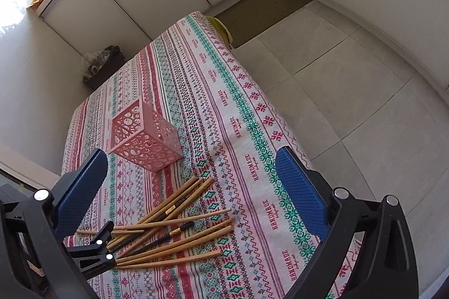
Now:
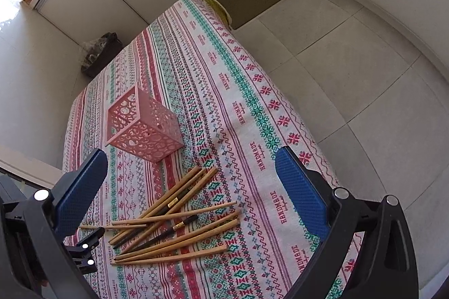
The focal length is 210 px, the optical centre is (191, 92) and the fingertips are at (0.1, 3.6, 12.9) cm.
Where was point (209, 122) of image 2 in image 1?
[207, 136]
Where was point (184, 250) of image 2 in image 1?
[180, 254]
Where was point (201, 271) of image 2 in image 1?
[195, 275]
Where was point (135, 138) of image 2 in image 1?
[137, 148]
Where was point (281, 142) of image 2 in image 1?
[274, 155]
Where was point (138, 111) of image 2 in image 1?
[141, 122]
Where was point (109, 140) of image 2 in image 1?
[112, 148]
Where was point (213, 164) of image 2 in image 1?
[210, 174]
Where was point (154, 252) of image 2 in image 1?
[150, 257]
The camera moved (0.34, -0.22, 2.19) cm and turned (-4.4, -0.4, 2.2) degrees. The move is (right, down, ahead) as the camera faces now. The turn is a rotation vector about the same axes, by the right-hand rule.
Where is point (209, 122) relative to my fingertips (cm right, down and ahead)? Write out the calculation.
In image 1: (207, 136)
Lens distortion: small
With the camera's turn undone = (207, 136) rotated by (4.4, 0.4, -2.2) degrees = (210, 119)
Parallax in y = 119 - 122 = -3 px, too small to triangulate
Estimated depth ≈ 31.0 cm
Right of the camera = (x - centre x) × depth / focal length = (209 - 191) × 31.0 / 210 = 2.7 cm
Down from the camera = (y - centre y) × depth / focal length = (122 - 92) × 31.0 / 210 = 4.4 cm
Offset = (right, down, depth) - fingertips = (2.7, 4.4, 31.0) - (0.1, 3.6, 12.9) = (2.6, 0.8, 18.1) cm
Between the fingers? no
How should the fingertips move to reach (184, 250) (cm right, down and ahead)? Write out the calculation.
In image 1: (180, 254)
Lens distortion: too large to triangulate
Estimated depth ≈ 21.8 cm
Right of the camera ≈ -0.9 cm
Down from the camera ≈ 20.6 cm
Offset = (right, down, depth) - fingertips = (-0.9, 20.6, 21.8) - (0.1, 3.6, 12.9) = (-1.0, 17.0, 8.9) cm
Between the fingers? no
